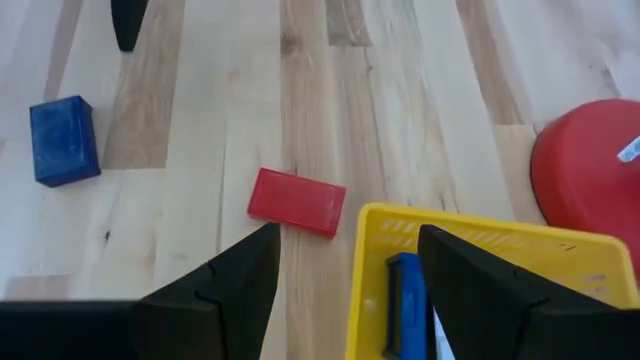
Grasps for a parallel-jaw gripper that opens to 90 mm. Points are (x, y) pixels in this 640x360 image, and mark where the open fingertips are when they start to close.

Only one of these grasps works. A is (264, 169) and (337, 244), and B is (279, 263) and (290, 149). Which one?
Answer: B

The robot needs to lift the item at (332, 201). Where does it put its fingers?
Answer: [[286, 243], [306, 169]]

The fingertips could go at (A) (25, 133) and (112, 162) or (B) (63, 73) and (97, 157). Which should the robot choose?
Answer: A

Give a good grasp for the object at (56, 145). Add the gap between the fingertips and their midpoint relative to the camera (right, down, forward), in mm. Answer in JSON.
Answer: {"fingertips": [[27, 154], [109, 133]], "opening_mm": 57, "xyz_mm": [-187, -29, 239]}

